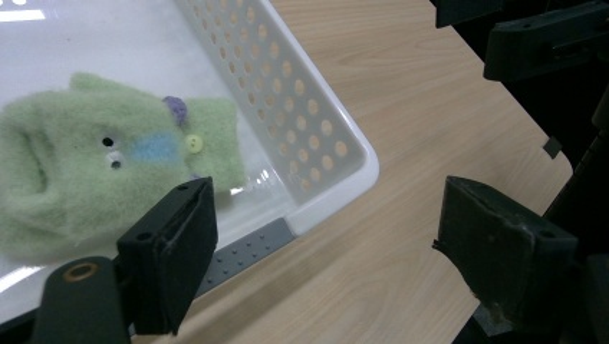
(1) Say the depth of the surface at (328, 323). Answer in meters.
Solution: ~0.198 m.
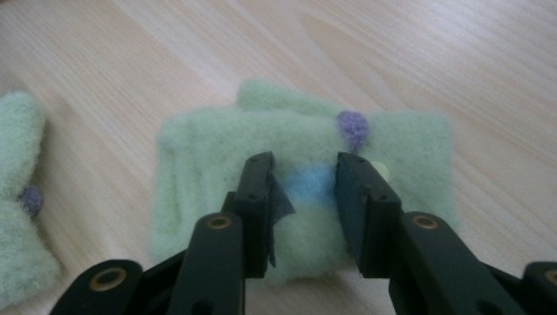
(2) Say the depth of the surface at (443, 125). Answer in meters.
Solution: ~0.123 m.
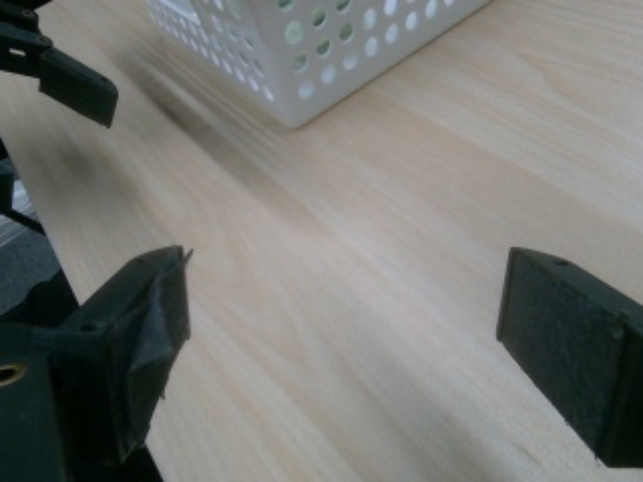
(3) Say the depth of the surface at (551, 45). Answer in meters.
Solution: ~0.242 m.
